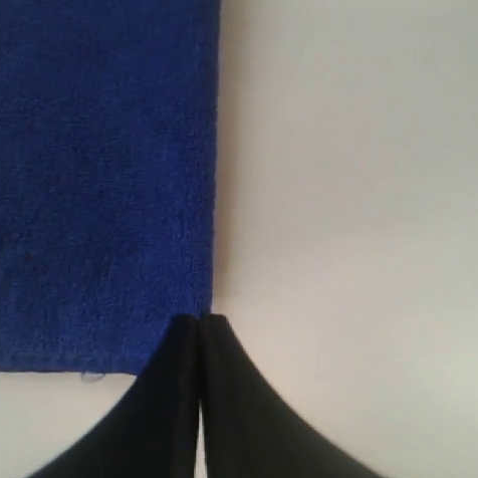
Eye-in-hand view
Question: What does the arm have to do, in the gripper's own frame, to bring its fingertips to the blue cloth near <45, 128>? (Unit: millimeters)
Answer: Using the gripper's own axes, the move from the fingertips to the blue cloth near <45, 128> is 49 mm to the left, 43 mm up and 60 mm forward.

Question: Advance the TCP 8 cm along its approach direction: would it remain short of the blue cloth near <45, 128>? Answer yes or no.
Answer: No.

